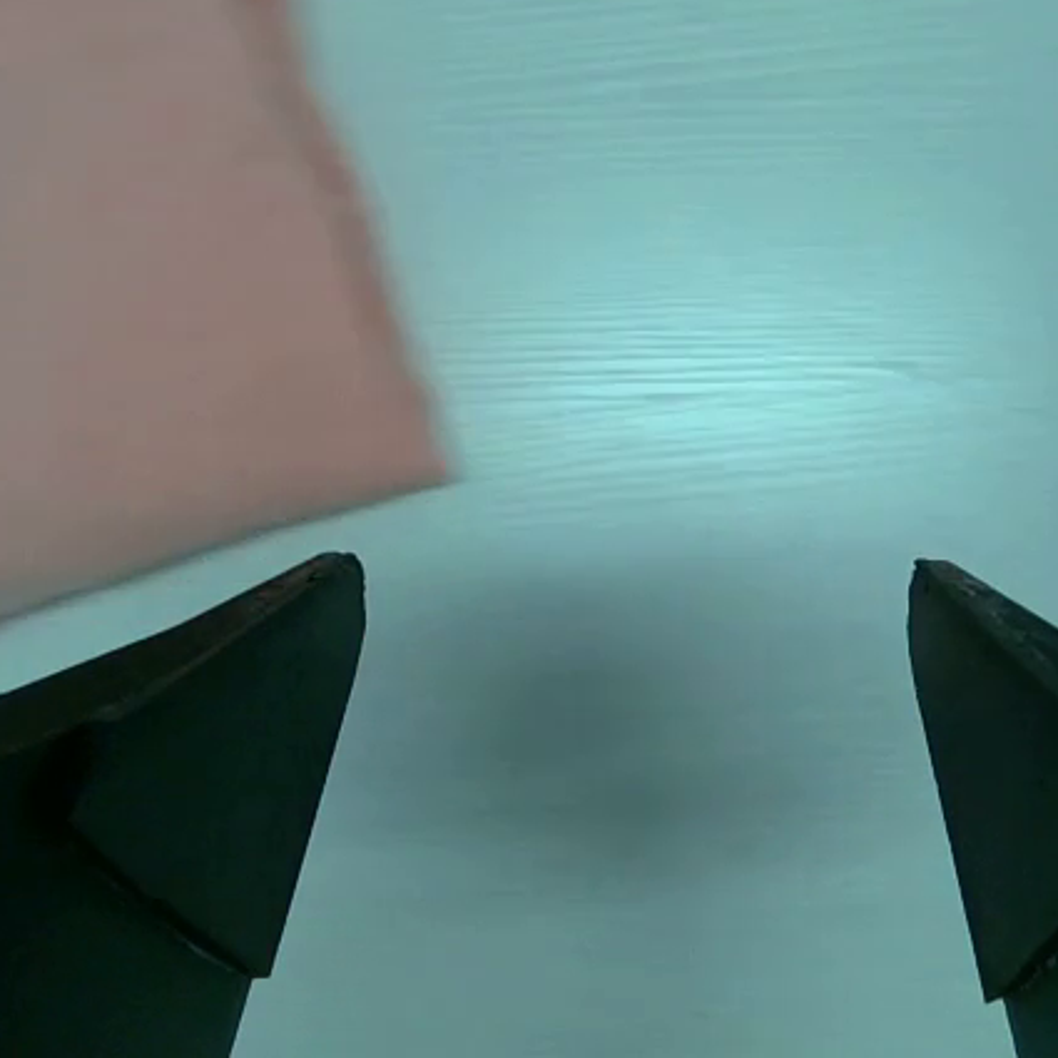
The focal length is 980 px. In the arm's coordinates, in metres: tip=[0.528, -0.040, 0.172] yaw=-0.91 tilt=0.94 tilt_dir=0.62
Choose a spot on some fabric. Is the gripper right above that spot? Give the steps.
Fabric: at (150, 367)
Spot straight below the gripper: (625, 548)
Gap right in the picture ≈ -0.140 m
Gap up in the picture ≈ 0.053 m
Picture right, in the arm's axes = (cos(yaw), sin(yaw)) = (cos(-0.91), sin(-0.91)) = (0.614, -0.790)
Picture up, in the arm's axes = (-sin(yaw), cos(yaw)) = (0.790, 0.614)
Move = gap right × picture right + gap up × picture up = -0.140 × (0.614, -0.790) + 0.053 × (0.790, 0.614) = (-0.044, 0.143) m
New position = tip + move = (0.528, -0.040) + (-0.044, 0.143) = (0.484, 0.103) m
Length of the move = √((-0.044)² + 0.143²) = 0.150 m
Lined up (within 0.02 m)? 0.150 ≥ 0.02, so no
